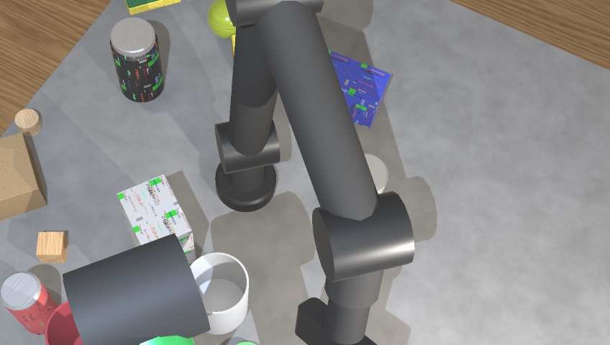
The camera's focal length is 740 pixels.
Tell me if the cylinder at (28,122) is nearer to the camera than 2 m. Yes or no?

yes

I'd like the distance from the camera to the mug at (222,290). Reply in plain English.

It's roughly 1.116 m from the lens.

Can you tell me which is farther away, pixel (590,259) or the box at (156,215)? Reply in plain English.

Pixel (590,259) is more distant.

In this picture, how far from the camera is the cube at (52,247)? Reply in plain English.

Somewhere near 1.091 m.

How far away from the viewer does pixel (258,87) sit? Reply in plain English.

I'd say 0.829 m.

